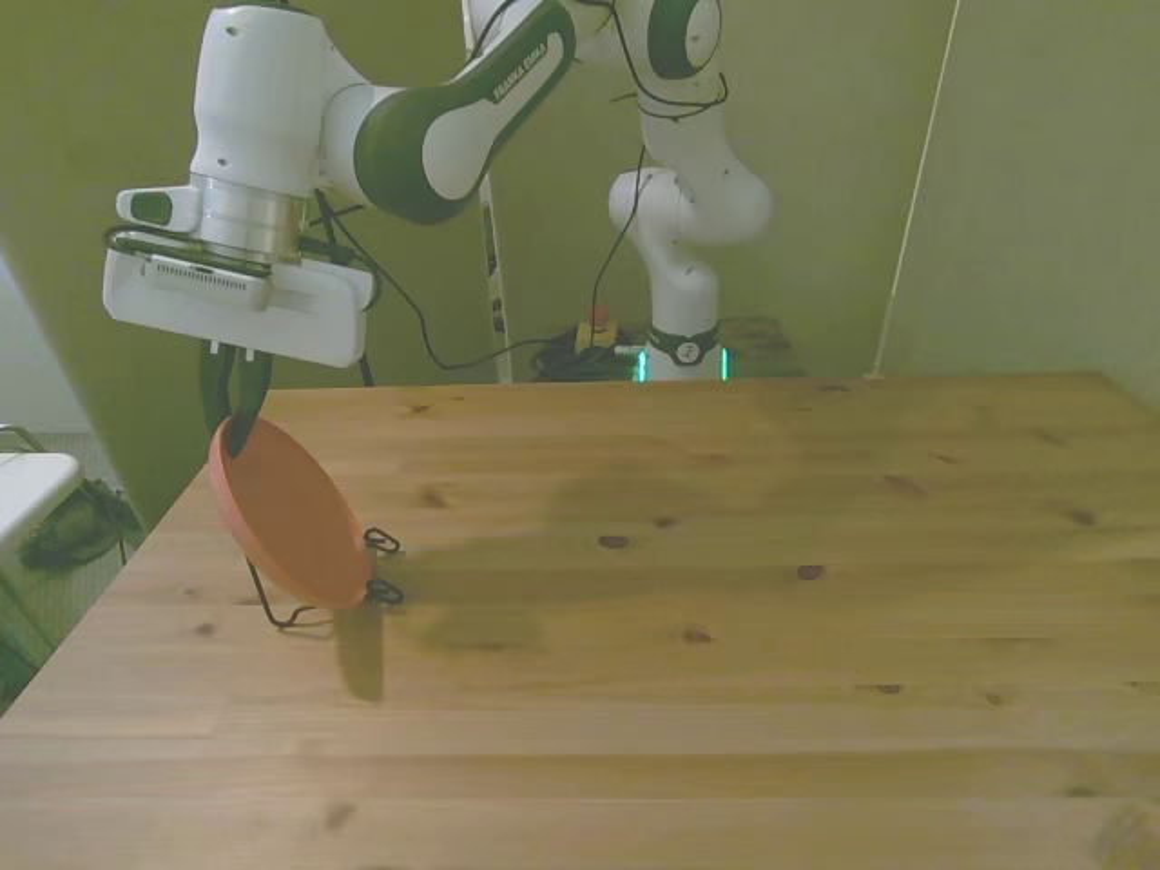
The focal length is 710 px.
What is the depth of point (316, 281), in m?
0.554
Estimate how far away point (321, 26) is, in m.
0.523
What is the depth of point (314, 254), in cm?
56.3
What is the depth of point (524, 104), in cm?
59.0
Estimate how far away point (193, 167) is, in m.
0.516
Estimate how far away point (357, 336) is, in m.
0.571
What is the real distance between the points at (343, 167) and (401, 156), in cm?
6.8
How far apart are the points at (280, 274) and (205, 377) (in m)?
0.111
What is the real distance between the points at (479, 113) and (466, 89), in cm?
1.9
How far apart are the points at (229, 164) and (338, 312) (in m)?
0.126
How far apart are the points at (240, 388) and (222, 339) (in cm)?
4.2
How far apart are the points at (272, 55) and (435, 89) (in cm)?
11.2
